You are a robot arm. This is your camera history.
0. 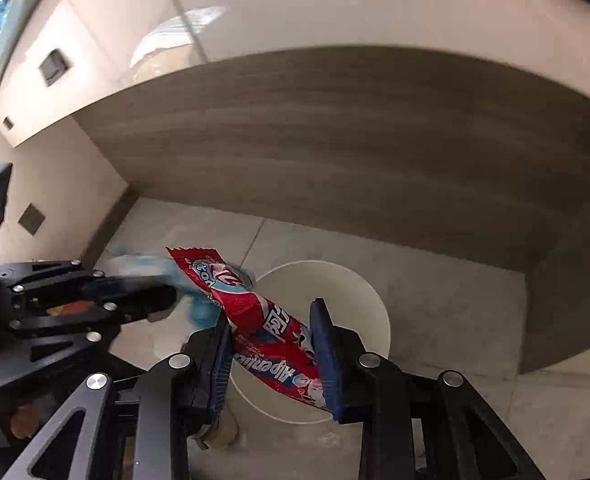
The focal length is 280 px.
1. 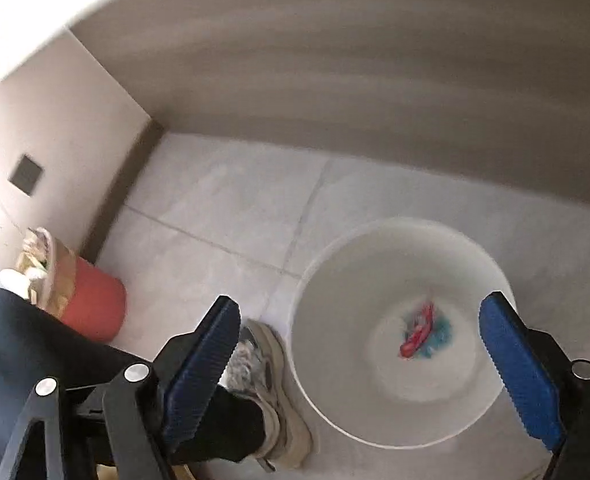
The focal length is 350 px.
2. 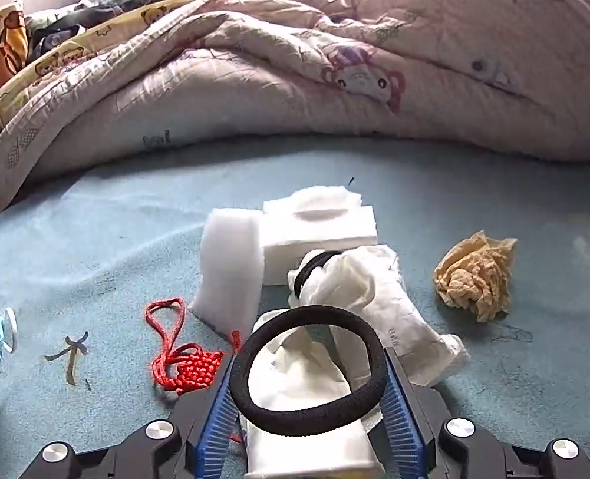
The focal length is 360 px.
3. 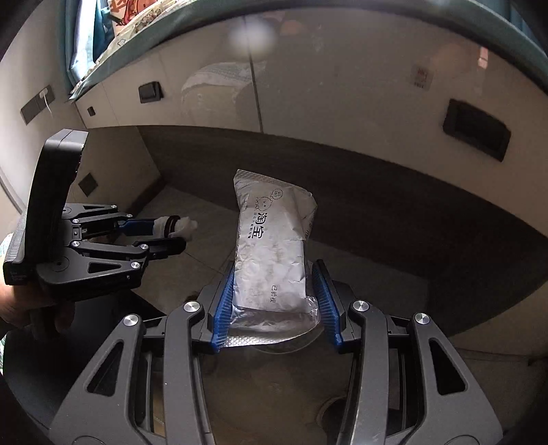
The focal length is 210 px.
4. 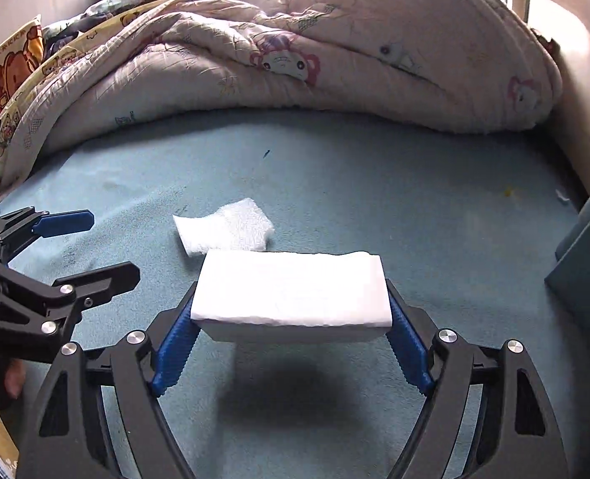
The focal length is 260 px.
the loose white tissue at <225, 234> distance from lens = 18.7 centimeters
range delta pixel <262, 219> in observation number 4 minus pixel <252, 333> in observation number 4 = 10.2 centimeters
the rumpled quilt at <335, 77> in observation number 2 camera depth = 41.6 centimeters
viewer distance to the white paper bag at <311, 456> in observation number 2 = 9.8 centimeters
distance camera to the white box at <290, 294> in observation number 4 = 10.0 centimeters
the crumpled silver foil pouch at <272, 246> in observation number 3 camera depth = 10.3 centimeters
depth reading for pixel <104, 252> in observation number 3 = 11.4 centimeters
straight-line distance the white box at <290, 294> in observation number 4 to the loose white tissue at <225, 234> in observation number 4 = 10.3 centimeters
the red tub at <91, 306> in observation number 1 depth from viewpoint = 76.3 centimeters
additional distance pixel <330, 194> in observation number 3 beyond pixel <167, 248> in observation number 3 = 42.8 centimeters
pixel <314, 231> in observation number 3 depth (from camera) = 78.1 centimeters
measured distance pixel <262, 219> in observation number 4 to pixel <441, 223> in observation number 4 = 15.3 centimeters
